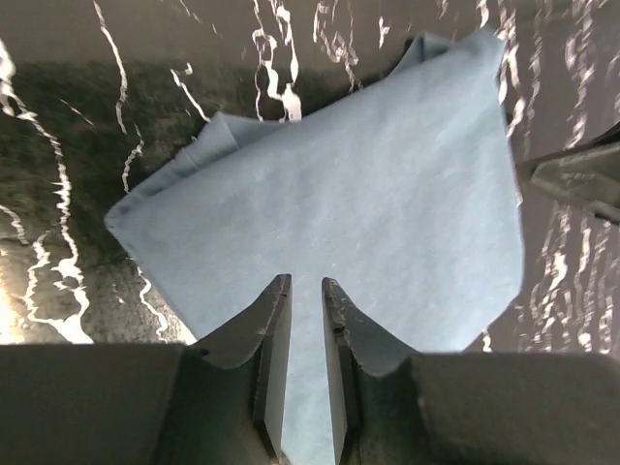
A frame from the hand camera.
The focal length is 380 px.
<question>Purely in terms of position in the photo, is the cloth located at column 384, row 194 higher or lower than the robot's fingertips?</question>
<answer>In the photo, the cloth located at column 384, row 194 appears higher than the robot's fingertips.</answer>
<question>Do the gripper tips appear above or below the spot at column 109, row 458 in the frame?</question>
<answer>The gripper tips appear above the spot at column 109, row 458 in the frame.</answer>
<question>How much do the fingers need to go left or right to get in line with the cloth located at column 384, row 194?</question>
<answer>That's 4.4 centimetres right.</answer>
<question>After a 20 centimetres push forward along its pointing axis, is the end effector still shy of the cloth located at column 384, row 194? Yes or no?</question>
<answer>no</answer>
